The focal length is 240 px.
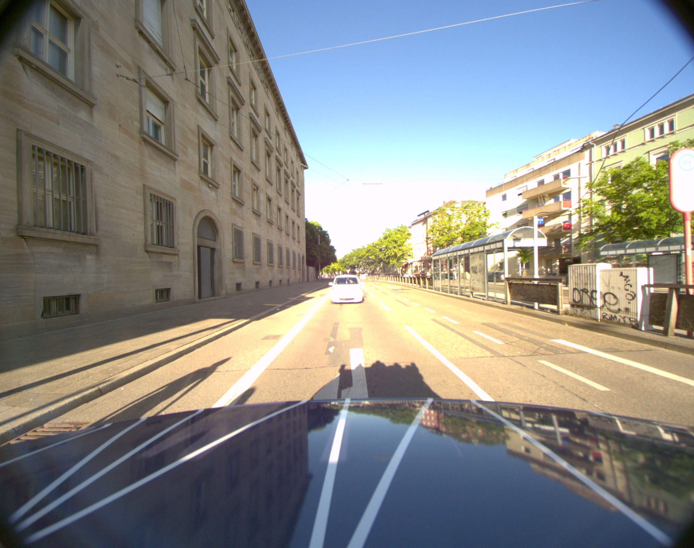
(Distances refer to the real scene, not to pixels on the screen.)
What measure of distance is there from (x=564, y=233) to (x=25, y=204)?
4329cm

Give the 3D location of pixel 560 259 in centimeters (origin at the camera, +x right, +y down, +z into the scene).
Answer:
(2986, -248, 3424)

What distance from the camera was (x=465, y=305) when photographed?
37.2ft

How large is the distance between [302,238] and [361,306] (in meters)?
28.9

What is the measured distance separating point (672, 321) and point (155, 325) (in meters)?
12.6

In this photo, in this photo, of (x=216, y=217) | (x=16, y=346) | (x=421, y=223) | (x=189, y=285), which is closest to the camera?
(x=16, y=346)

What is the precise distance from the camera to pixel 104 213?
7.44m

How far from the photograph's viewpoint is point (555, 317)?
24.6 feet

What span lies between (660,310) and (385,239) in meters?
60.8

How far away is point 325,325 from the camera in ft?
26.1

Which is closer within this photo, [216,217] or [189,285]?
[189,285]

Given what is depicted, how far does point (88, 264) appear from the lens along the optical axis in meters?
6.97

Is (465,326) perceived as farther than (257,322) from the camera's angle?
No

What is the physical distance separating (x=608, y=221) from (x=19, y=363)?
34264mm

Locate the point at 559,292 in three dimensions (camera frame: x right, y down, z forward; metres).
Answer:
(5.99, 0.45, 6.90)

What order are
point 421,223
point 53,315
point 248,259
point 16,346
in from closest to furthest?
1. point 16,346
2. point 53,315
3. point 248,259
4. point 421,223

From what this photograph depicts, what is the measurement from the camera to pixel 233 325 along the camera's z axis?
7.92 meters

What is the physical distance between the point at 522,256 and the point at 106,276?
3870 cm

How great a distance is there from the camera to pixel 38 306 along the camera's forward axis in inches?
230

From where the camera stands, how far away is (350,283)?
1454 centimetres

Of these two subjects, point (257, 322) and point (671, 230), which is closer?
point (257, 322)

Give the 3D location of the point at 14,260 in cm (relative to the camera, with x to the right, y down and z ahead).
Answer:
(-745, -36, 543)

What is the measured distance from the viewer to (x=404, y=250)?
2478 inches
